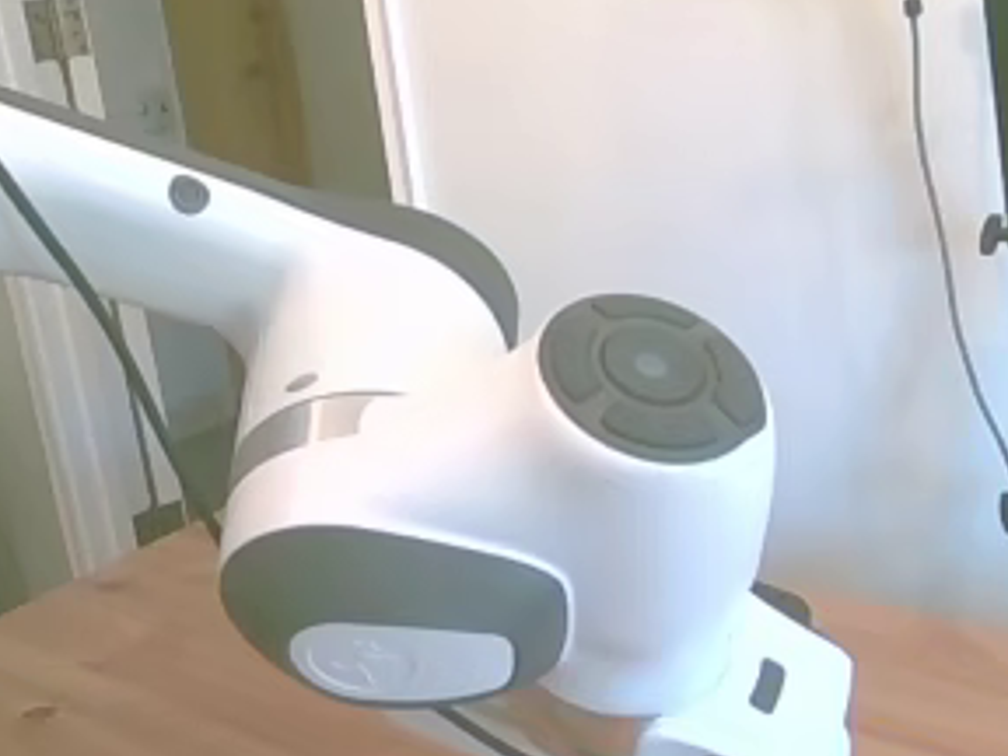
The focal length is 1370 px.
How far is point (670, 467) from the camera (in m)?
0.386
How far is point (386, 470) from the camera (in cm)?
40.7
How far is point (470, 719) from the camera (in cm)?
56.2
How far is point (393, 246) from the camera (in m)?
0.485
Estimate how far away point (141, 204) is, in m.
0.453
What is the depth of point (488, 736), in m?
0.565
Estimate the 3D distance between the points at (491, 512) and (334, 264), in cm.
12.0
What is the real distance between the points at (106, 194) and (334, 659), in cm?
16.7
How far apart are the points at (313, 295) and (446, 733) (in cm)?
21.4
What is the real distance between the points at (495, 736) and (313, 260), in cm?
21.9
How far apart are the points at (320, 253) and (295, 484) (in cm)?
9.8
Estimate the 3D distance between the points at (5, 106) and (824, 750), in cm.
35.3
